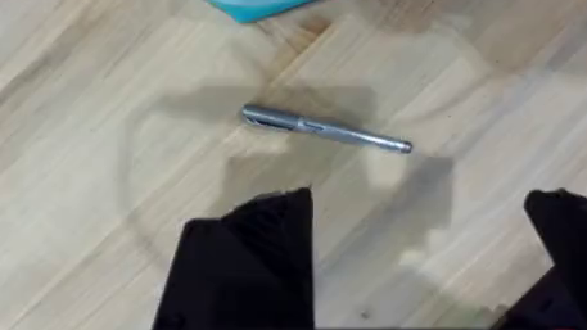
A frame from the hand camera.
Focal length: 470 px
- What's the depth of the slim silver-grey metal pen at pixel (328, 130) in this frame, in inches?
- approx. 15.0 in
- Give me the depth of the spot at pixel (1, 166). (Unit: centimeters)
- approx. 37.9 cm
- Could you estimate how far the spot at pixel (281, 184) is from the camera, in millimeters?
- approx. 390 mm
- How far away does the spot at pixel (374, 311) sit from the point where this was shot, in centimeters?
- approx. 40.1 cm
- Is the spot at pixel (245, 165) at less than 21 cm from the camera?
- no
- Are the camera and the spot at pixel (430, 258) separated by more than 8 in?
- yes
